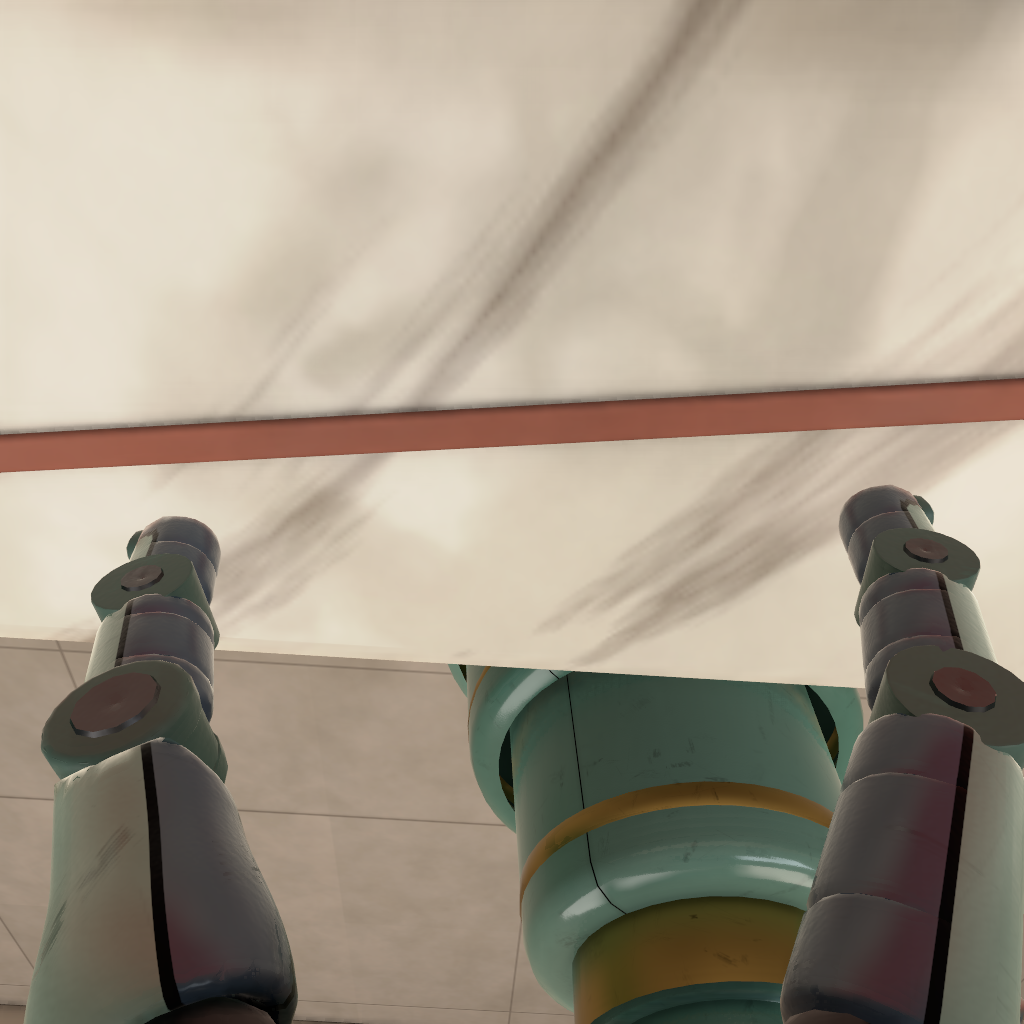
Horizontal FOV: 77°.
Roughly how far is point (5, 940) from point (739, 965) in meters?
2.31

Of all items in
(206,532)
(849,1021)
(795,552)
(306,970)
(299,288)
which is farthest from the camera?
(306,970)

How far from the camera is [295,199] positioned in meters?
0.11

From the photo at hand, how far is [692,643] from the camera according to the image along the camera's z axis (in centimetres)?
15.4

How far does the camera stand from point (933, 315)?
4.47 inches

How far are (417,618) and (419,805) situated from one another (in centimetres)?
138.9

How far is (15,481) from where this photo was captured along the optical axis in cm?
13.5

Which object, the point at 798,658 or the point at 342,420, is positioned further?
the point at 798,658

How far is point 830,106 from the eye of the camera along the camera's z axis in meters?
0.10

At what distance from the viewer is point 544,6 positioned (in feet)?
0.30

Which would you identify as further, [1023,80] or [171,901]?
[1023,80]

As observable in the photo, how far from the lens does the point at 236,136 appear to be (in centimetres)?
10.2

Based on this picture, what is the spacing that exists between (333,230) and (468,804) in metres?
1.44

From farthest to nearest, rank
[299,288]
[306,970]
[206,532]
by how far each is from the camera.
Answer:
[306,970] → [299,288] → [206,532]

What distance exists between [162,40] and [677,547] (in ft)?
0.41

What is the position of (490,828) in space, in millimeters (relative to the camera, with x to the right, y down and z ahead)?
(-48, 700, 1425)

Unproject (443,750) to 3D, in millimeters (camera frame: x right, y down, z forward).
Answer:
(-138, 479, 1294)

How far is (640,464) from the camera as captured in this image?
0.13 meters

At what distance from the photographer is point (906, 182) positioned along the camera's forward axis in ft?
0.34

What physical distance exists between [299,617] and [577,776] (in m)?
0.20

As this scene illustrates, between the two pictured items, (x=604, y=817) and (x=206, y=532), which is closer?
(x=206, y=532)

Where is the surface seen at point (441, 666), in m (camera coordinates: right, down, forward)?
(-0.129, 0.282, 1.175)

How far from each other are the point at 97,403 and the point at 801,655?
0.537 ft
